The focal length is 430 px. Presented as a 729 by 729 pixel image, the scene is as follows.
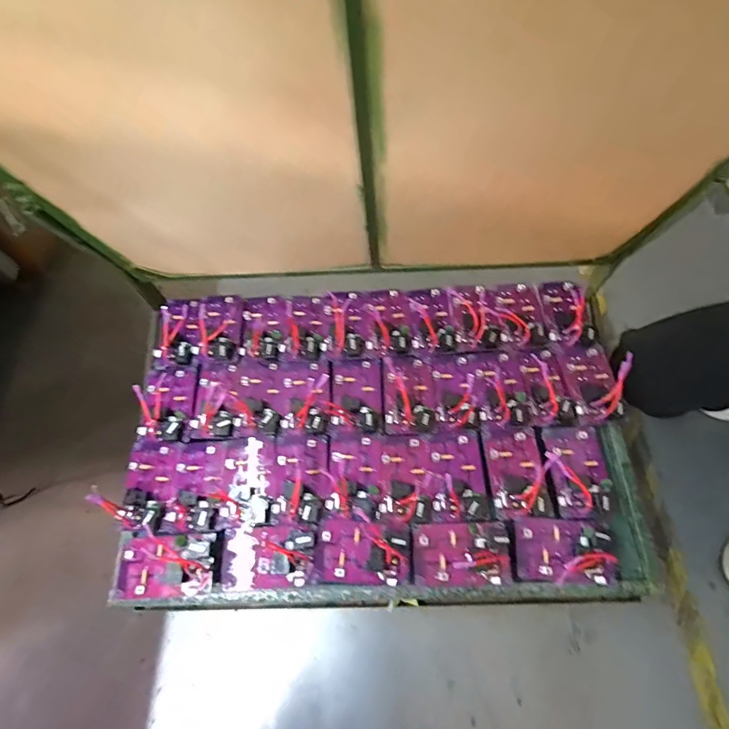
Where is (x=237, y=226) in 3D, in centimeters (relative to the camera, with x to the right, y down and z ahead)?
(-20.2, -21.9, 67.5)

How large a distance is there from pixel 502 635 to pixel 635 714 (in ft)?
0.825

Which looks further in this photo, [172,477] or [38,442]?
[38,442]

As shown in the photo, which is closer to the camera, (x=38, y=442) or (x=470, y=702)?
(x=470, y=702)

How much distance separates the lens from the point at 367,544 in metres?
0.616

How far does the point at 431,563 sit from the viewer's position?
2.014ft

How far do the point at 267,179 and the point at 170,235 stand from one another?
0.688 feet

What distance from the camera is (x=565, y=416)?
2.271ft

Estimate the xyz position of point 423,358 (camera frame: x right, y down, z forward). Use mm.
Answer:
(104, -10, 745)

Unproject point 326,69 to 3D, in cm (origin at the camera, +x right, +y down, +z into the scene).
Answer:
(-3.2, -24.8, 35.7)

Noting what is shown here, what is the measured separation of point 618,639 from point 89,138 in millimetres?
1132

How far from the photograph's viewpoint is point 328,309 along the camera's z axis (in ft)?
2.572

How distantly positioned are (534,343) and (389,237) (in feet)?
1.049

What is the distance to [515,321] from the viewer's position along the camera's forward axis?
72.7 cm

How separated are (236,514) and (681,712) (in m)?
0.835

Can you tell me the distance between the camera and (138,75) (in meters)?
0.422

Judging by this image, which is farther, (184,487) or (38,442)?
(38,442)

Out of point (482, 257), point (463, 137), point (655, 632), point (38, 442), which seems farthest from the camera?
point (38, 442)

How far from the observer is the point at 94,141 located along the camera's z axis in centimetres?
49.5

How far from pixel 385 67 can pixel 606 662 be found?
0.986m

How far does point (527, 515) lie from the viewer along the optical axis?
634mm

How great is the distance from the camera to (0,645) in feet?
2.577

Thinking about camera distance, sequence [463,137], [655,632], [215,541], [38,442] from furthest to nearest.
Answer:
[38,442]
[655,632]
[215,541]
[463,137]
